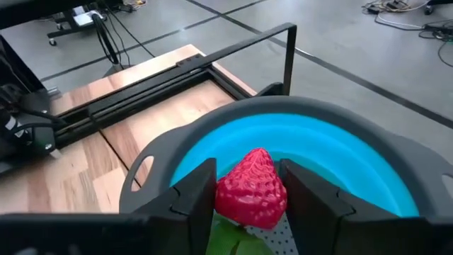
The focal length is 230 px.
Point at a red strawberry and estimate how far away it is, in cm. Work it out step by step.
Position in the image: (250, 194)
Edges: (232, 170), (278, 220)
Size in pixels = √((278 - 232)² + (220 - 170)²) = 68 px
Actual size ≈ 2.6 cm
Depth = focal length × actual size / size in pixels = 230 × 2.6 / 68 = 8.8 cm
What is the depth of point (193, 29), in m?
2.785
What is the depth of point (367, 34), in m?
2.248
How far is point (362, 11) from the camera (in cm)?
261.8
